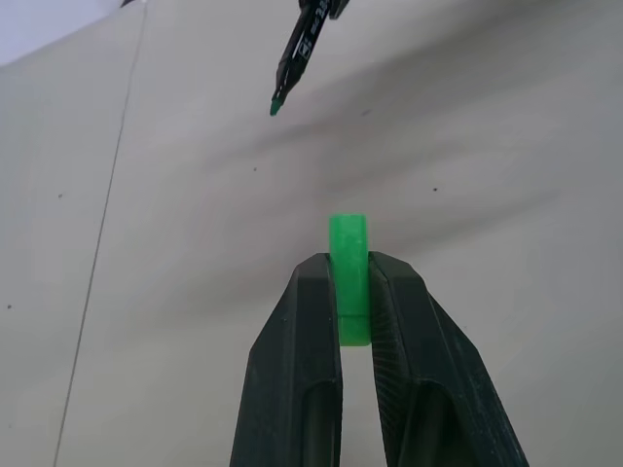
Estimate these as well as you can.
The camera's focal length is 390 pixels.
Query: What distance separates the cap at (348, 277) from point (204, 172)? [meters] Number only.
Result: 0.195
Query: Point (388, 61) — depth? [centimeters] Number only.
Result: 25.4
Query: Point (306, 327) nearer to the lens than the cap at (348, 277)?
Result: yes
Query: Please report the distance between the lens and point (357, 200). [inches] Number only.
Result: 8.1
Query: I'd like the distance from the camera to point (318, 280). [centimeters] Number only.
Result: 7.8
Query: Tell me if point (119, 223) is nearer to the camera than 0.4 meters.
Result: yes
